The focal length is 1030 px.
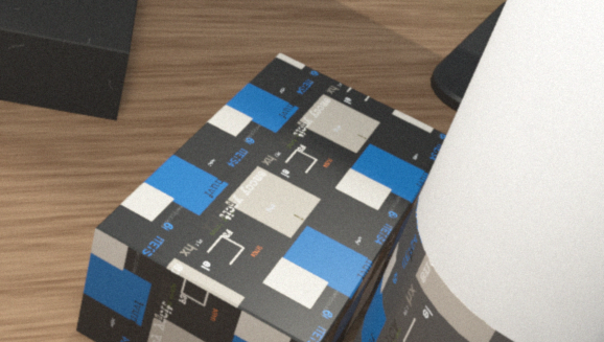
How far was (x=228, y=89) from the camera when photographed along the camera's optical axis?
0.591m

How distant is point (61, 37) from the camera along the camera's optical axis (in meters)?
0.509

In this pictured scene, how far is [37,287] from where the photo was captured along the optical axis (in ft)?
1.455

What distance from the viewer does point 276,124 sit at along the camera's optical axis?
1.546 ft

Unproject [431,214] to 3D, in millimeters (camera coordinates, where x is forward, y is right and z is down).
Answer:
(288, 36, 12)

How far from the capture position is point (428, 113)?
2.053 ft

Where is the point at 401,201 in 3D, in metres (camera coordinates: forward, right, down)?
(0.453, 0.044, 0.013)

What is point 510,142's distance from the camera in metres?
0.252

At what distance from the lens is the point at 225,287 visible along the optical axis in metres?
0.386

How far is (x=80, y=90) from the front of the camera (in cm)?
52.8

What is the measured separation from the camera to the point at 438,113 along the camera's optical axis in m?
0.628

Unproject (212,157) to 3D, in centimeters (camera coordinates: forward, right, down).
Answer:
(44.2, -3.9, -0.6)
